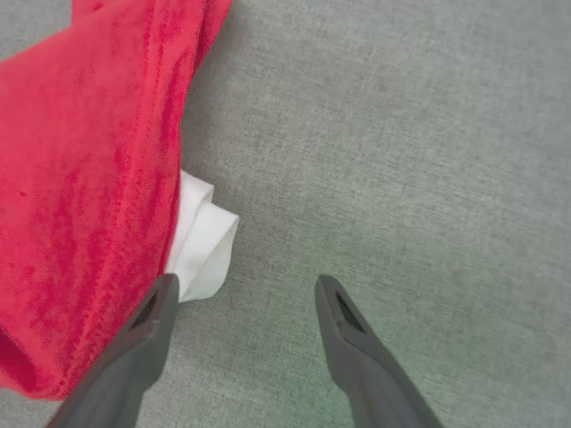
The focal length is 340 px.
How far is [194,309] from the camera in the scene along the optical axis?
0.466 feet

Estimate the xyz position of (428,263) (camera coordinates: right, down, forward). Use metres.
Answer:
(0.058, 0.021, 0.150)

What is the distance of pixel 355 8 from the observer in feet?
0.56

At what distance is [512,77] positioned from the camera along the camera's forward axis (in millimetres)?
171

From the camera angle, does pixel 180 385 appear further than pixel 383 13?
No

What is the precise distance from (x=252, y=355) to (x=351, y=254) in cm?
5.9

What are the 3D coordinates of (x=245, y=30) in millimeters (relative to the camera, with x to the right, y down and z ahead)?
(-19, -87, 164)

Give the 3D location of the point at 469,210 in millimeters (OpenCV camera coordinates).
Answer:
(77, -1, 156)

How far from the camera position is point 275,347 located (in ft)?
0.46

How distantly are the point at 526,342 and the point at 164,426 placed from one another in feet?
0.49

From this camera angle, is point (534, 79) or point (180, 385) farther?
point (534, 79)

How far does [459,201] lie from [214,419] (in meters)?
0.14

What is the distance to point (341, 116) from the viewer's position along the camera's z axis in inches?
6.27

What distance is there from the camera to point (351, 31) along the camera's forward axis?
16.8 cm

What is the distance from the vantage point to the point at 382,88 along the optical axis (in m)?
0.16

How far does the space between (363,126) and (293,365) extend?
0.11 meters

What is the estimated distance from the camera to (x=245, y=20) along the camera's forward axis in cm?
16.5

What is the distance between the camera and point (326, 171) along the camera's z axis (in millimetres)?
154

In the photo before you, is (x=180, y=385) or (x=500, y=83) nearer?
(x=180, y=385)

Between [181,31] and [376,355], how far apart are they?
0.13m

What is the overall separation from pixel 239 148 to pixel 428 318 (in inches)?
4.16
